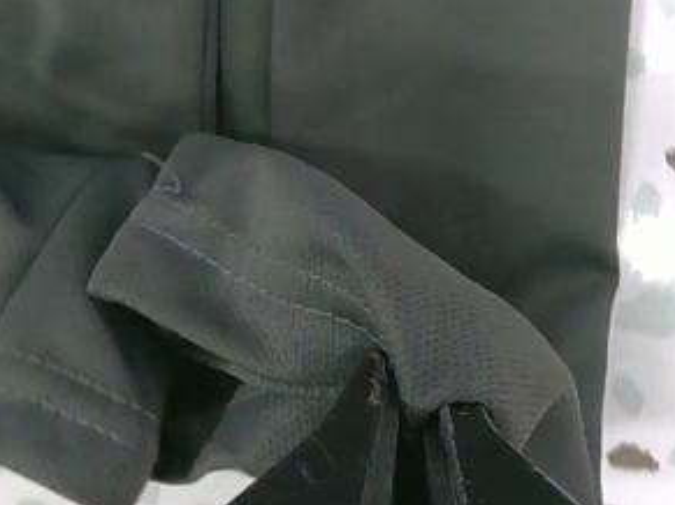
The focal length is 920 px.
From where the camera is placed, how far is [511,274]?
0.214 m

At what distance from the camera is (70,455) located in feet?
0.522

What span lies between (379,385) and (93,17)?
128 millimetres

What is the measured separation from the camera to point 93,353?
158mm

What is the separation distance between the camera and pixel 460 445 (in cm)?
10.3

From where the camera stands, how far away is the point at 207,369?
6.51 inches

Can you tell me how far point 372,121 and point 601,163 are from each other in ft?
0.177

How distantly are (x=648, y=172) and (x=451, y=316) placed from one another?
96 millimetres

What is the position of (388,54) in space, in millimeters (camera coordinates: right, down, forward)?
(12, -45, 206)

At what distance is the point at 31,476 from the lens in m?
0.163

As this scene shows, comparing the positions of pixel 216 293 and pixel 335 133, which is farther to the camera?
pixel 335 133

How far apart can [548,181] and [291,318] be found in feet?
0.275

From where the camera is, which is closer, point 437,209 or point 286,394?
point 286,394

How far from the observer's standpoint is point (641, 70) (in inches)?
8.02

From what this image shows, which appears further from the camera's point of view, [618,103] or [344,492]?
[618,103]

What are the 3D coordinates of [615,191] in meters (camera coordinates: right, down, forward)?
(0.065, -0.014, 0.209)

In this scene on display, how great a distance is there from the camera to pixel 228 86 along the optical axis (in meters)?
0.217

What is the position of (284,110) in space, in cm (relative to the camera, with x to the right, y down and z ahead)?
(-1.2, -3.3, 21.3)

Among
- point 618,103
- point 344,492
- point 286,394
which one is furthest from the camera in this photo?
point 618,103

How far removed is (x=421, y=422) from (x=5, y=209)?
8.8 cm

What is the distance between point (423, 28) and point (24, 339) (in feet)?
0.350

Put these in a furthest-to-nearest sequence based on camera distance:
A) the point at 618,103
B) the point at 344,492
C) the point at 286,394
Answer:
the point at 618,103 > the point at 286,394 > the point at 344,492

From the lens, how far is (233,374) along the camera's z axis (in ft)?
0.516
